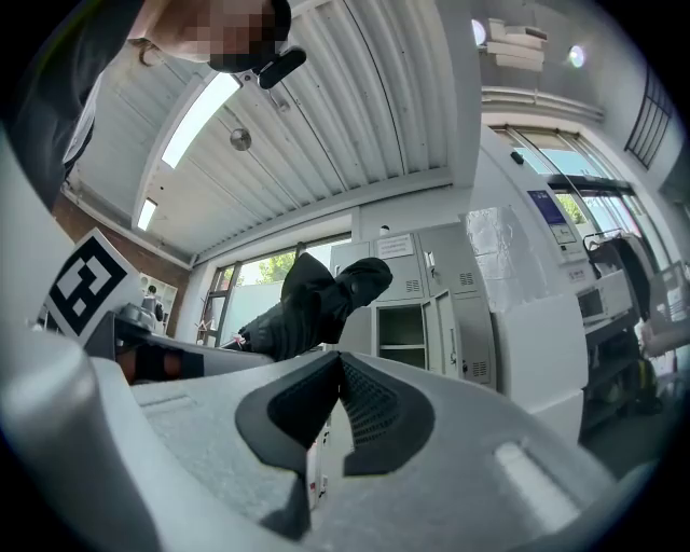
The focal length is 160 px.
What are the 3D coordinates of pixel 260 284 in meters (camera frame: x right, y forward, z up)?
(-1.429, 2.574, -0.191)

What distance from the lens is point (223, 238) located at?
2.796 m

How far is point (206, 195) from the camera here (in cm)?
180.0

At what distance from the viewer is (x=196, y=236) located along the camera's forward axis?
104.54 inches

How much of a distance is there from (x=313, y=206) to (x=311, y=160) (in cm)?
61.4

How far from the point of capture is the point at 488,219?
83.6cm

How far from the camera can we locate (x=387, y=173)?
5.452 feet

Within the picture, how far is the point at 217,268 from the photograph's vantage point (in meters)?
3.306

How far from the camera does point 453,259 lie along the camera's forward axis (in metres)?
0.805

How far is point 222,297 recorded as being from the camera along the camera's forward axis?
112.43 inches

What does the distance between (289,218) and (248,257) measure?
135.4cm

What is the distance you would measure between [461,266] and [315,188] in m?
1.818

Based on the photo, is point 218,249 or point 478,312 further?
point 218,249

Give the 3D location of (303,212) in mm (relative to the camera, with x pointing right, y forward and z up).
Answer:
(-554, 2072, 802)

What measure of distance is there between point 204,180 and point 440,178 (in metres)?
2.873

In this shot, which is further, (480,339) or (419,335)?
(419,335)

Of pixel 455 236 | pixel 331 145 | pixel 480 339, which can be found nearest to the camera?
pixel 480 339

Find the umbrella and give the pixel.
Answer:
(313, 303)
